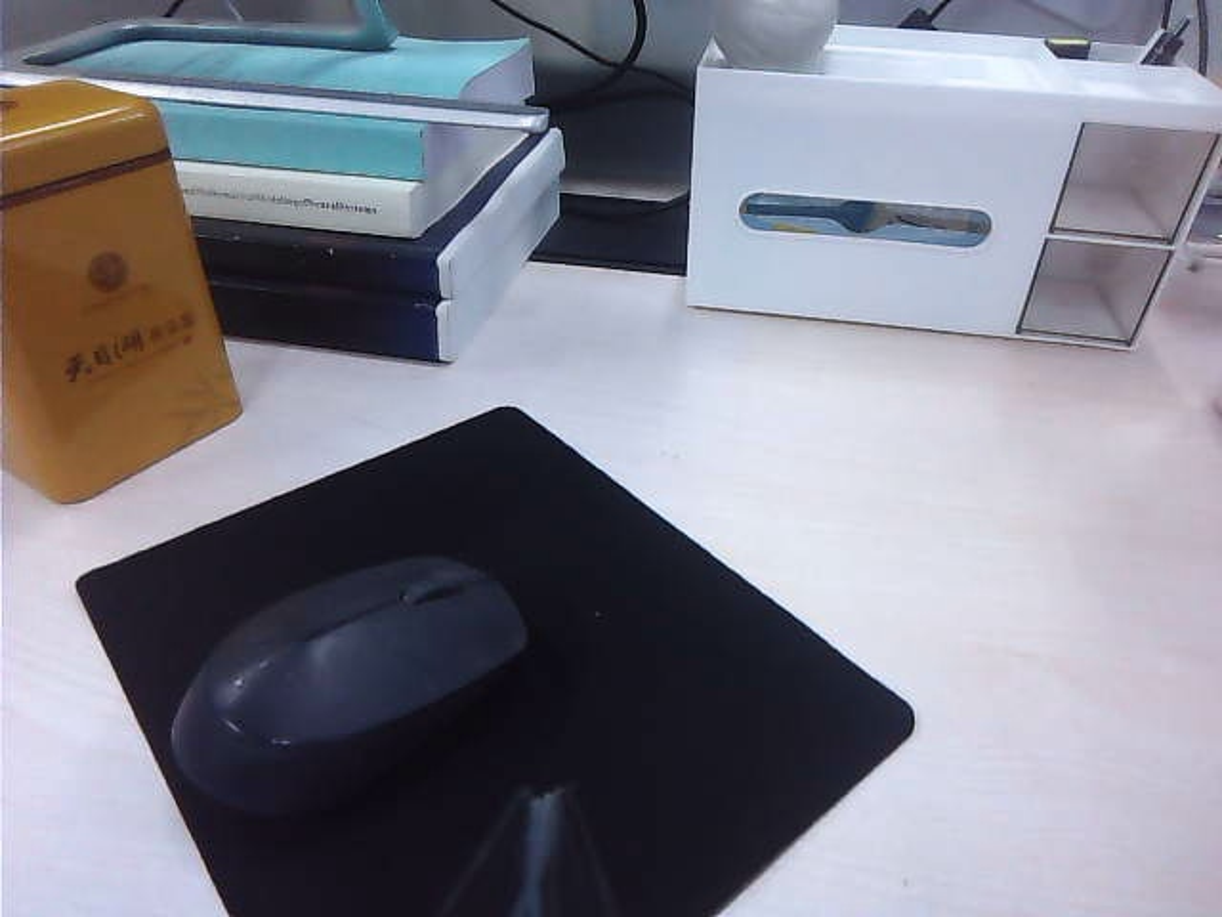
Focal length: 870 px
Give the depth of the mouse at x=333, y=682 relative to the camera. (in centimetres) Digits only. 22.6
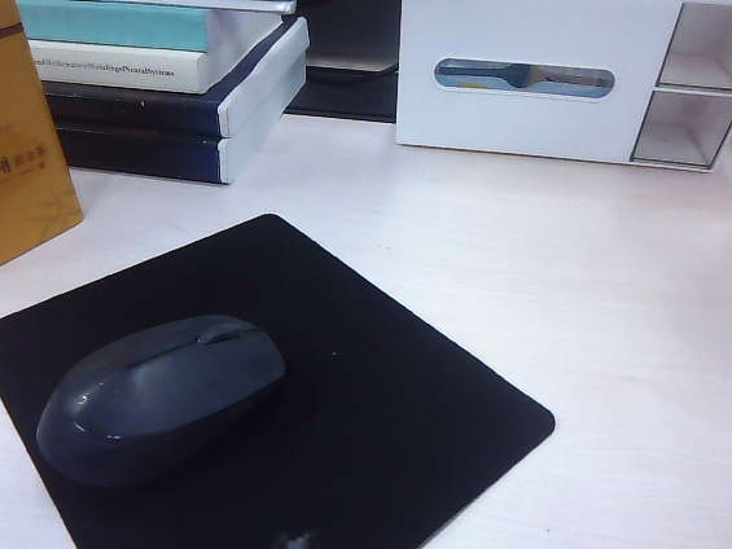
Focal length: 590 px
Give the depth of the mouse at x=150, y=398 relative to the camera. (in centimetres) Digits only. 21.9
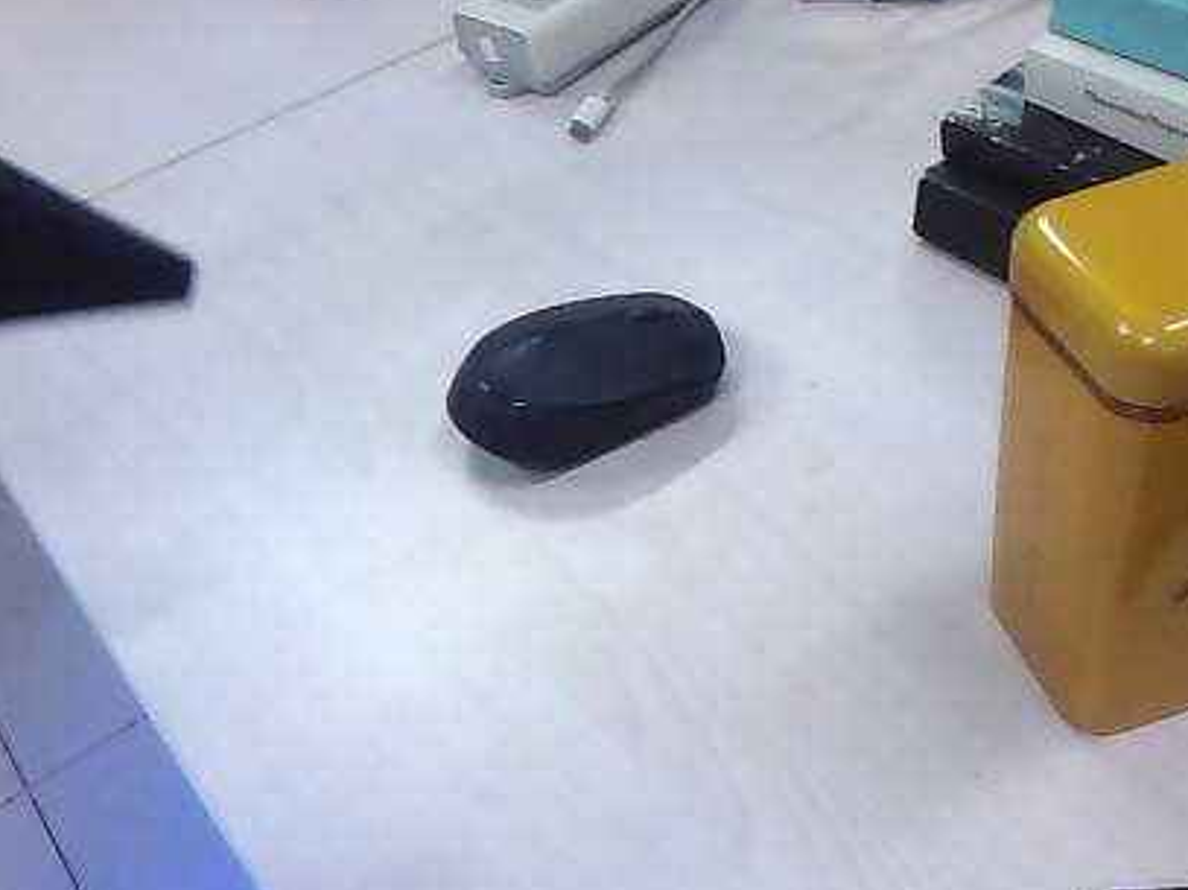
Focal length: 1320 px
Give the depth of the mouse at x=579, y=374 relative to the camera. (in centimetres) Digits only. 43.9
